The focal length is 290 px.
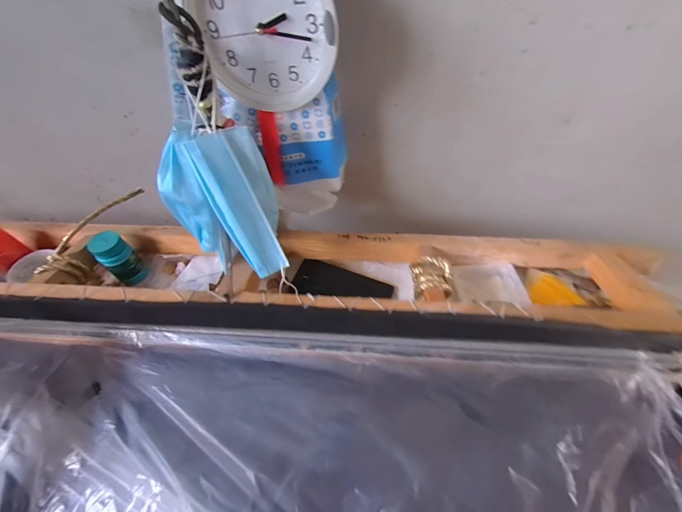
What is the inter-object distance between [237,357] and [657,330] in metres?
0.518

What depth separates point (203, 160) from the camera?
1.036ft

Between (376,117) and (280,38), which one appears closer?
(280,38)

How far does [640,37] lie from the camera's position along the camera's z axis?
0.370m

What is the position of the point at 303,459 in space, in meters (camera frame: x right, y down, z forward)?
(-0.040, 0.217, 0.313)

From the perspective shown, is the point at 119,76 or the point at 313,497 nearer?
the point at 313,497

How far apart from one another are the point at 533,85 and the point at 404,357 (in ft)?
1.392

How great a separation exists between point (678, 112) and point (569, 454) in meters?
0.542

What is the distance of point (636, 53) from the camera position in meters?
0.385

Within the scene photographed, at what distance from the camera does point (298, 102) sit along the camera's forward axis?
1.177 feet

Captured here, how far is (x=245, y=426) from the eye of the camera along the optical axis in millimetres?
349

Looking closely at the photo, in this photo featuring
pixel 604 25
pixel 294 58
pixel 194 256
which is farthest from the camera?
pixel 194 256

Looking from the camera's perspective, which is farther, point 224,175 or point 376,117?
point 376,117

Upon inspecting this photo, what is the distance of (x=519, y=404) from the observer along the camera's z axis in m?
0.345

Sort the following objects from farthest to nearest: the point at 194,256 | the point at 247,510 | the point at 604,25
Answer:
1. the point at 194,256
2. the point at 604,25
3. the point at 247,510

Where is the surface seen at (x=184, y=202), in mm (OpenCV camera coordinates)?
(-187, -64, 350)

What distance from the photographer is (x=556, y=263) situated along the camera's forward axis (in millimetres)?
474

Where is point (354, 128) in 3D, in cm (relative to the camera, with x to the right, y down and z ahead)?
(2.1, -20.5, 47.0)

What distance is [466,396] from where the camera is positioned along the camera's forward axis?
35.3 centimetres

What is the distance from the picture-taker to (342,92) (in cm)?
41.6

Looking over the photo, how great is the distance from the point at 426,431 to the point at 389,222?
392 mm

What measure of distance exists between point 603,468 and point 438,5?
0.552 m

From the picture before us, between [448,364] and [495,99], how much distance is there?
1.274 feet
